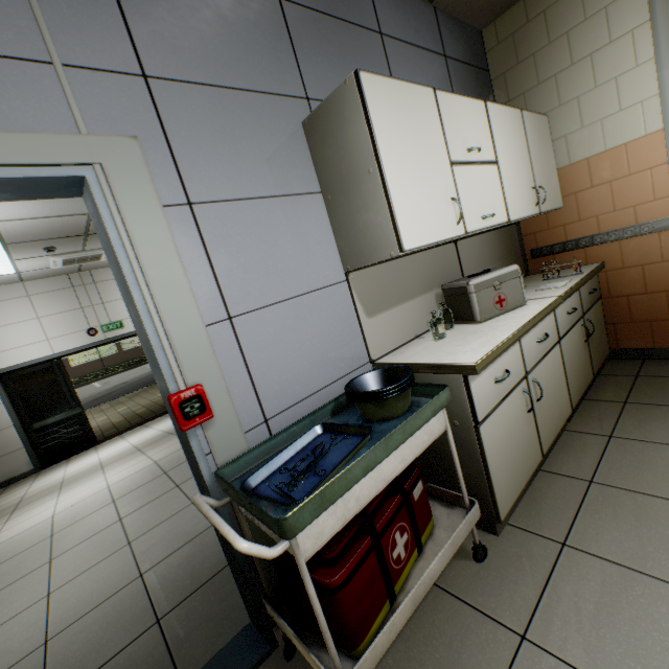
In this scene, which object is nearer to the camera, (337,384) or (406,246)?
(406,246)

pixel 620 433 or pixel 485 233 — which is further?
pixel 485 233

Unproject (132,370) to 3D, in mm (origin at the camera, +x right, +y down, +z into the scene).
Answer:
(-14371, 2562, 23766)

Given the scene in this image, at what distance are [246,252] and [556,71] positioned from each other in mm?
3249

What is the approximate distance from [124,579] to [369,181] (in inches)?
113

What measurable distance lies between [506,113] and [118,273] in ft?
8.77

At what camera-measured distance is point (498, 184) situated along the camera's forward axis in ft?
7.26

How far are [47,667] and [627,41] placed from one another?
5.44 m

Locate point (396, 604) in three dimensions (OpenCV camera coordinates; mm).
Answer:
(236, 1023, 1267)

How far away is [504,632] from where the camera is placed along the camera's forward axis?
1295 millimetres

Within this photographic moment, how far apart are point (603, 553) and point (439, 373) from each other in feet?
3.41

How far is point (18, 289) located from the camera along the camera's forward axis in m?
7.05

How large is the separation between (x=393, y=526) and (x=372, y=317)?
1.09m

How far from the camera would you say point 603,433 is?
2230 mm

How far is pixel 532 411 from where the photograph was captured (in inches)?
77.4

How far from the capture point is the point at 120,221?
1195mm

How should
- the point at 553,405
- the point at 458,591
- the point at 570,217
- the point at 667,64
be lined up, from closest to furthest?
the point at 458,591
the point at 553,405
the point at 667,64
the point at 570,217

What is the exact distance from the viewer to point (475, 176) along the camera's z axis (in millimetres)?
2021

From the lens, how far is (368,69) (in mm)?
2107

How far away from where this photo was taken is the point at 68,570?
2.48m

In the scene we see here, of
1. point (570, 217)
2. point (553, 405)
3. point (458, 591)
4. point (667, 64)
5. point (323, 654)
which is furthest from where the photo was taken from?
point (570, 217)

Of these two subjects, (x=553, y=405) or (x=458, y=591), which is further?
(x=553, y=405)

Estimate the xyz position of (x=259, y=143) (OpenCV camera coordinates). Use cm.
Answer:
(-35, -91, 159)
